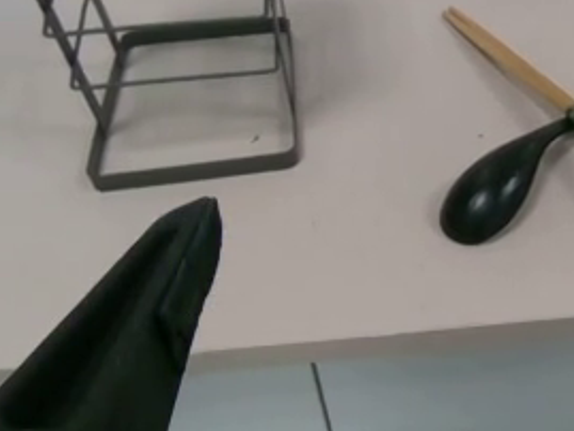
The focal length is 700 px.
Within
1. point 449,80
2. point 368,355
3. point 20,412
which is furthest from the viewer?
point 449,80

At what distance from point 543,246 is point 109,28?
33.8 centimetres

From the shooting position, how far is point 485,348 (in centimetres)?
30.6

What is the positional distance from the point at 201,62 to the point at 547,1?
10.27 inches

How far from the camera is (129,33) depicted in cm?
53.6

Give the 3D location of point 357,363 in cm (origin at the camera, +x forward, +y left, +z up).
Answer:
(33.6, -3.4, -7.2)

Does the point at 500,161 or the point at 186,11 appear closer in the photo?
the point at 500,161

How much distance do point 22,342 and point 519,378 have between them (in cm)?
24.1

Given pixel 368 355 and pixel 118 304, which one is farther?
pixel 368 355

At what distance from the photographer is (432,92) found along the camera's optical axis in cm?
44.2

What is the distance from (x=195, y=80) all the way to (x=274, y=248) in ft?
0.566

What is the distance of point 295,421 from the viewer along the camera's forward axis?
383mm

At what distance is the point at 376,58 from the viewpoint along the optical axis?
48.2 centimetres

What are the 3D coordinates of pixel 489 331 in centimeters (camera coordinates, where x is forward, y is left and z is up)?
(30.2, -9.1, -5.3)

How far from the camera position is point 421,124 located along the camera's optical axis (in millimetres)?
418

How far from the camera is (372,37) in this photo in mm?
505

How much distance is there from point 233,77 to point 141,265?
386 mm

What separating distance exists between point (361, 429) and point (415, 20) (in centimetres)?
30.0

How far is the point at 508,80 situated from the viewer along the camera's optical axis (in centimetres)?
44.0

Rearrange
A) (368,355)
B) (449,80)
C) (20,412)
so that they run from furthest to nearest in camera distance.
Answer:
(449,80), (368,355), (20,412)

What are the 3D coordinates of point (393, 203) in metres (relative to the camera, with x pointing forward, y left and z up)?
(0.371, -0.057, 0.006)

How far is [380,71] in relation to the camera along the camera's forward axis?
0.470m

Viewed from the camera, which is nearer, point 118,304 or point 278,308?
point 118,304
